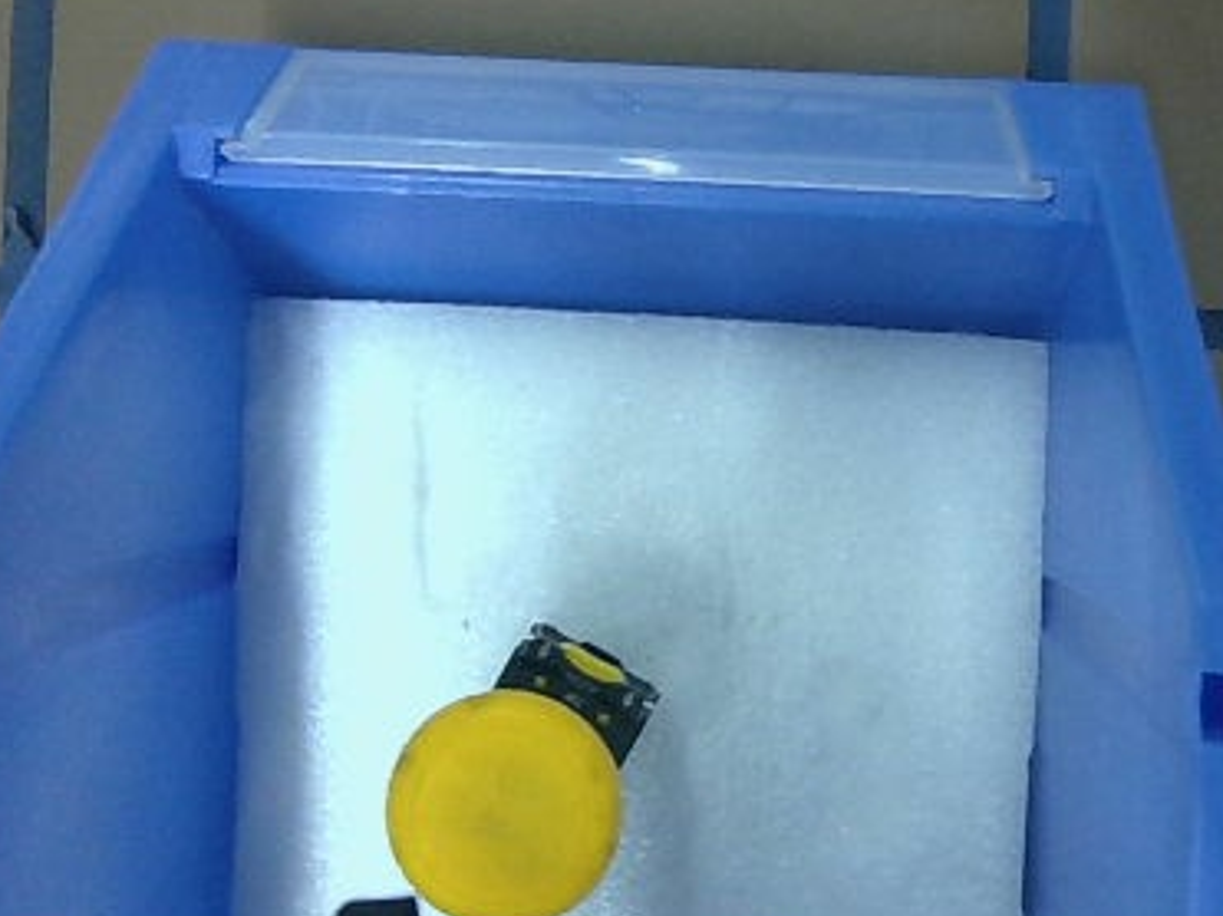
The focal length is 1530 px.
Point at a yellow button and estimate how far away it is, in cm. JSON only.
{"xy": [506, 789], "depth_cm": 24.9}
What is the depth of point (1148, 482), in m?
0.249
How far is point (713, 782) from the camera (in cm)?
32.8
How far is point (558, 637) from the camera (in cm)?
31.0
